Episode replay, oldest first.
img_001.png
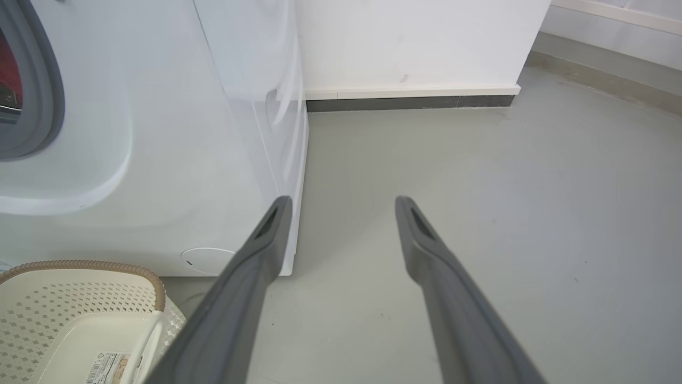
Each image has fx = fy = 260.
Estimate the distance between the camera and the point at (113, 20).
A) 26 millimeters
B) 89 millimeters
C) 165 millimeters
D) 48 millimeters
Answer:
C
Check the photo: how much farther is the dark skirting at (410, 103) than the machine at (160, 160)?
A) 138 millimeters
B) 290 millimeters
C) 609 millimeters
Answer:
C
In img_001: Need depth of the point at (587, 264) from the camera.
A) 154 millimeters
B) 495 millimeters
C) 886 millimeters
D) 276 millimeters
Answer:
B
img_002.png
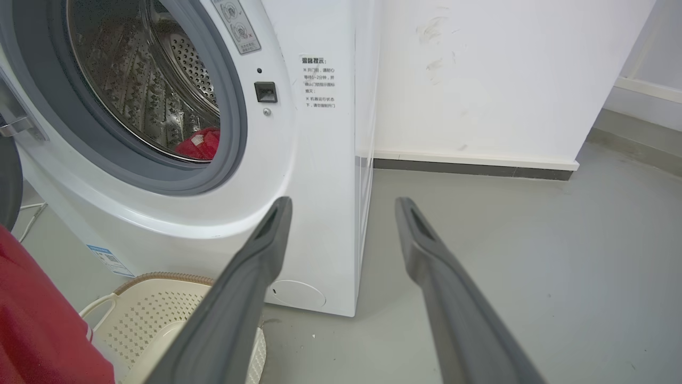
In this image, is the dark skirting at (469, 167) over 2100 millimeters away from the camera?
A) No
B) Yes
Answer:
A
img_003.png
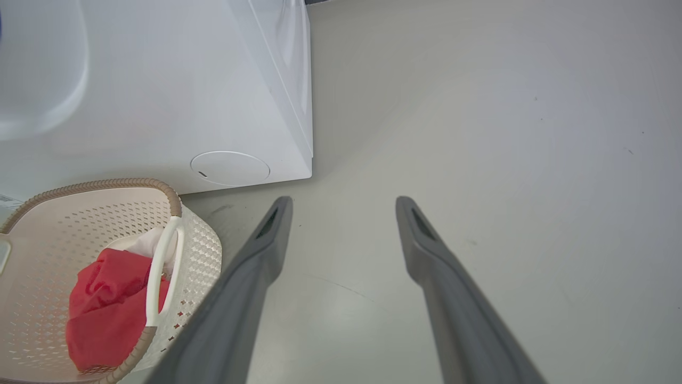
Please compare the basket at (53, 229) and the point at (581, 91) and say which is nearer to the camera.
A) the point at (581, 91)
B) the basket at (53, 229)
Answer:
B
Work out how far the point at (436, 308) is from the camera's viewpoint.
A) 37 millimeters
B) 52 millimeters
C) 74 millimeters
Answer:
C
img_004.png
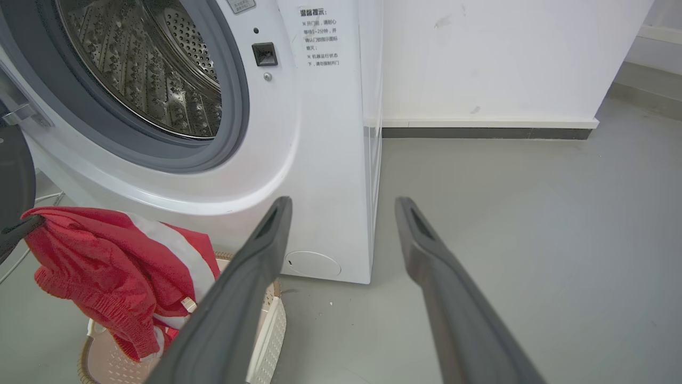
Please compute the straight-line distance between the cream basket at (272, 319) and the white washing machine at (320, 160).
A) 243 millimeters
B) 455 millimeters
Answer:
A
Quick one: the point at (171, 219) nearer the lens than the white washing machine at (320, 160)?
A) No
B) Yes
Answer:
A
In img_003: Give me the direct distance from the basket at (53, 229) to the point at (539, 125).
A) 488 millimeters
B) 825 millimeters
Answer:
B
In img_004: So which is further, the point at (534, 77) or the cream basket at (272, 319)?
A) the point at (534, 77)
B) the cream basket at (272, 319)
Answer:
A
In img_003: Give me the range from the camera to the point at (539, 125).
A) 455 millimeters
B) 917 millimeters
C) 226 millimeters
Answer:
A
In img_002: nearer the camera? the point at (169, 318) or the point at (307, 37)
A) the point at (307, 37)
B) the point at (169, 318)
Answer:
A
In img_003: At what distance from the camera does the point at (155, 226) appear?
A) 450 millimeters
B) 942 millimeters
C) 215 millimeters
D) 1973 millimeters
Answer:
A
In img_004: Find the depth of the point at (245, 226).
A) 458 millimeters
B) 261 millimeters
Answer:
A
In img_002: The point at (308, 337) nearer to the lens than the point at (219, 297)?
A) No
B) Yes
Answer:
A
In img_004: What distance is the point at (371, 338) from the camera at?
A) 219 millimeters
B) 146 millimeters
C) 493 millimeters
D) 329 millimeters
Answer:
C
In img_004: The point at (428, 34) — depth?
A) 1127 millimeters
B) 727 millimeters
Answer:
B
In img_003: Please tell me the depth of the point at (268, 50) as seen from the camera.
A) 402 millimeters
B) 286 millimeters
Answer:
B
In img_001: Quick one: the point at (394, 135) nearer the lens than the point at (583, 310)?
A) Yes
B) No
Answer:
B
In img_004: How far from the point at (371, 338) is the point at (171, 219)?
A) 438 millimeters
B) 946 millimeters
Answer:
A
